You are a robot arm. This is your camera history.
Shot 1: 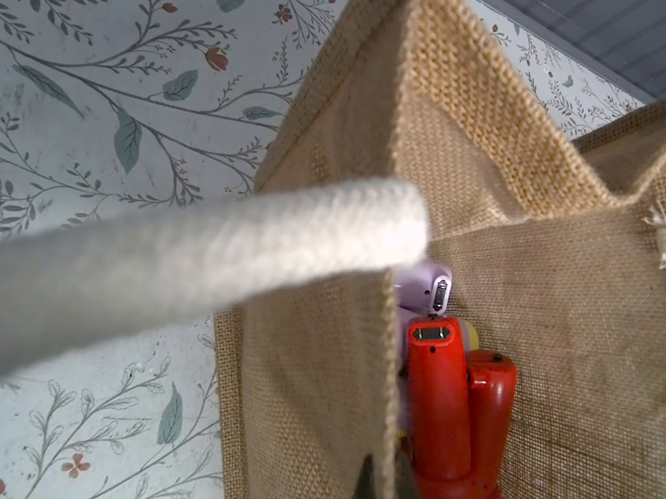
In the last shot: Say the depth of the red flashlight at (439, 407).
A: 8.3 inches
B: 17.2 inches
A
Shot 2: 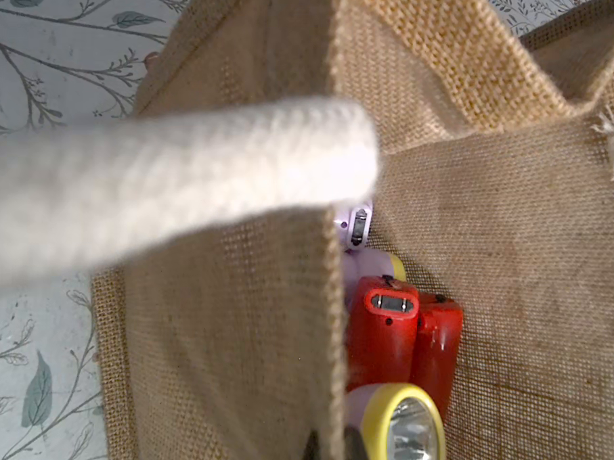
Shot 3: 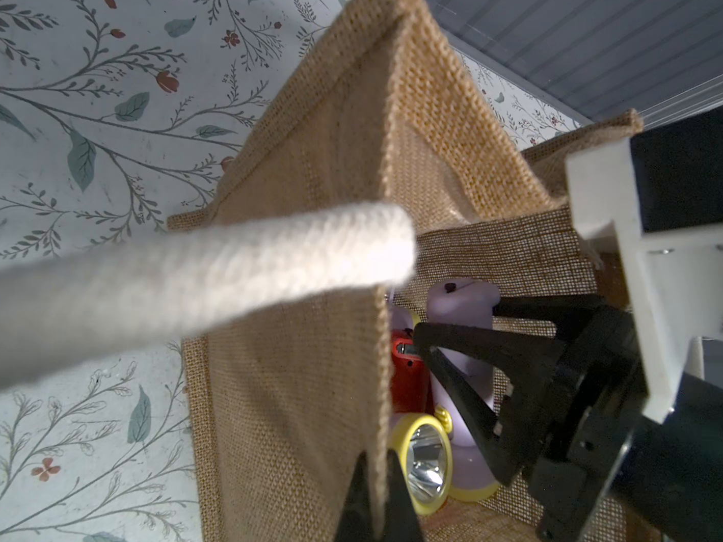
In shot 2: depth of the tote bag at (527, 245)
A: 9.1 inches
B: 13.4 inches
A
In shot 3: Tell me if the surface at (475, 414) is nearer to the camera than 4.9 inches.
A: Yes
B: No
B
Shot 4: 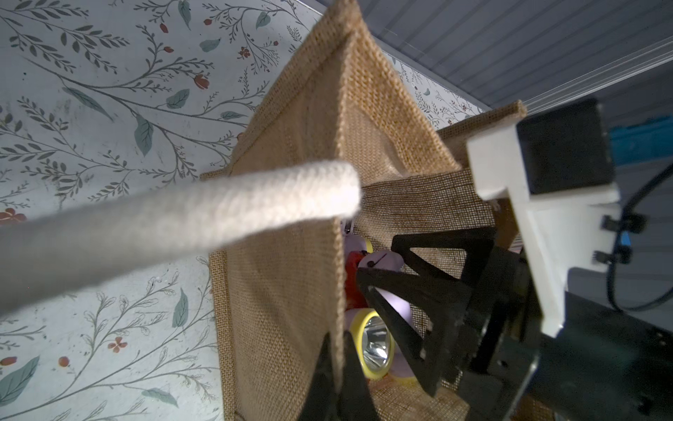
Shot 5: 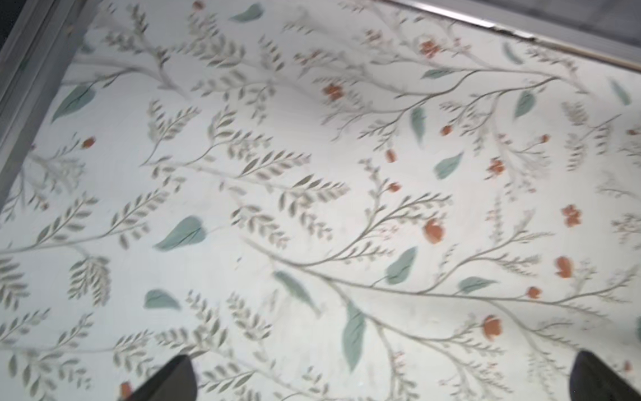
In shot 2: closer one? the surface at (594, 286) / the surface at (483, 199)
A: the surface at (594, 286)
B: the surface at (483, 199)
A
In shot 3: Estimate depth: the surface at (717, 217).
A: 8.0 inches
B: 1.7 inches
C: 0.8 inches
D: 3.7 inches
D
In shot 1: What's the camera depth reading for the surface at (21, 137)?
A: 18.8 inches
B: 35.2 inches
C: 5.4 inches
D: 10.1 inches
D
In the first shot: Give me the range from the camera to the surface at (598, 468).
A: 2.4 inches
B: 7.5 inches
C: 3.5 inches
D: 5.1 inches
B
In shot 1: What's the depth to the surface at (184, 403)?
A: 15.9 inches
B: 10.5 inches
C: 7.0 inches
B
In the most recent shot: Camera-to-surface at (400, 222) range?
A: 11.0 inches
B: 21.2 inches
A
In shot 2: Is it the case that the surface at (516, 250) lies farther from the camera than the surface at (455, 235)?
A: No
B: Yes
A
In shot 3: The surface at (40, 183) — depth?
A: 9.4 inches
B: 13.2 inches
A
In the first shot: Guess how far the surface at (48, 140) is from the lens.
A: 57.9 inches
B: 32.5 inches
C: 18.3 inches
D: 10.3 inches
D
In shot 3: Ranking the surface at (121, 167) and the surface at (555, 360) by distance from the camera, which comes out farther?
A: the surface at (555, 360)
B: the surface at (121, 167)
B
